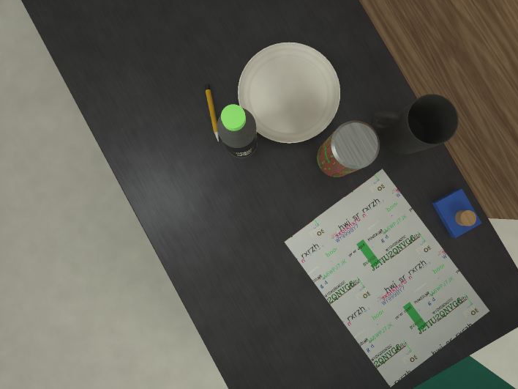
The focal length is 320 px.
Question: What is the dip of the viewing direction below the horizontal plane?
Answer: 87 deg

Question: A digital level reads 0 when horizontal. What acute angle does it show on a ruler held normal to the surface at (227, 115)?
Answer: 90 deg

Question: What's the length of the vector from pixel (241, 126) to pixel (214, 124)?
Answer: 16.2 cm

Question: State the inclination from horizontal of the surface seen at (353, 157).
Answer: 0 deg

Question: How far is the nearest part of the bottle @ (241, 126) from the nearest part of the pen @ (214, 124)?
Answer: 1.2 cm

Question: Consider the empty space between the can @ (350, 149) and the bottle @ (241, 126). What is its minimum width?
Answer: 10.3 cm

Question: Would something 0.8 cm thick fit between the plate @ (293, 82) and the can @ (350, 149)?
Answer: yes

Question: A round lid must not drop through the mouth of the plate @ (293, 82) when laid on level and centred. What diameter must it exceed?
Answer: 17.0 cm

